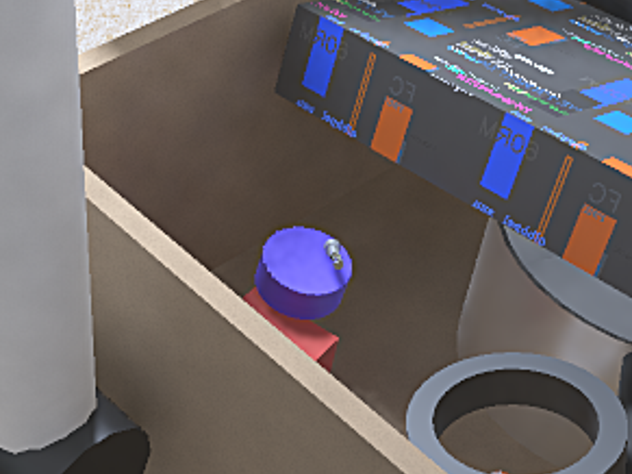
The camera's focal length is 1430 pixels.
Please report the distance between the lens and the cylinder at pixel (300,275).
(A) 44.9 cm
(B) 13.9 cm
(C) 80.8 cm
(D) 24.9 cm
(C) 80.8 cm
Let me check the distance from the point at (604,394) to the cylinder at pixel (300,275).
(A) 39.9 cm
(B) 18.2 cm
(B) 18.2 cm
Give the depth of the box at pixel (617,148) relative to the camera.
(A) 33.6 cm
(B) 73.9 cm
(B) 73.9 cm
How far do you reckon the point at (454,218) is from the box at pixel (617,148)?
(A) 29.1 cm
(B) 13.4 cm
(A) 29.1 cm
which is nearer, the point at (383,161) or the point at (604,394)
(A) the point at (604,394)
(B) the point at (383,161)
(A) the point at (604,394)
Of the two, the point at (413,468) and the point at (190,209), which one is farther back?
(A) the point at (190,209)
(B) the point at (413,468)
(A) the point at (190,209)
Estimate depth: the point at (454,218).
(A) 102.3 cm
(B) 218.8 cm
(A) 102.3 cm
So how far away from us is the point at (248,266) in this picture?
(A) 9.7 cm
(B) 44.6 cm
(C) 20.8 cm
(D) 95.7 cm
(D) 95.7 cm
